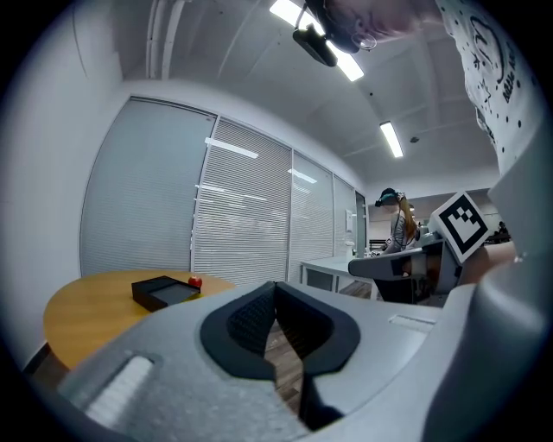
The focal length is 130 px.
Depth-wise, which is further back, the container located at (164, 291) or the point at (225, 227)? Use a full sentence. Ranking the container located at (164, 291) and the point at (225, 227) by depth, the farther comes out as the point at (225, 227).
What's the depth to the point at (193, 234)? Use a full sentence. The depth of the point at (193, 234) is 1.05 meters.
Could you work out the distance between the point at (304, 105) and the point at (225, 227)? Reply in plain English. Straight-line distance, the point at (304, 105) to the point at (225, 227): 2.70 meters.
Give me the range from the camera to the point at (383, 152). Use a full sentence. From where the picture was taken, the point at (383, 152) is about 2.96 meters away.
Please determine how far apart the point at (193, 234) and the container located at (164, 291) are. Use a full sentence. The Euclidean distance from the point at (193, 234) to the container located at (164, 291) measures 0.69 meters.
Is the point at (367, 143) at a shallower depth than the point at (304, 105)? No
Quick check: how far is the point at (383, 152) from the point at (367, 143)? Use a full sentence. The distance separating the point at (383, 152) and the point at (367, 143) is roughly 0.68 meters.
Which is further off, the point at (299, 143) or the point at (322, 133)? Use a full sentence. Of the pair the point at (299, 143) and the point at (322, 133), the one farther out is the point at (322, 133).
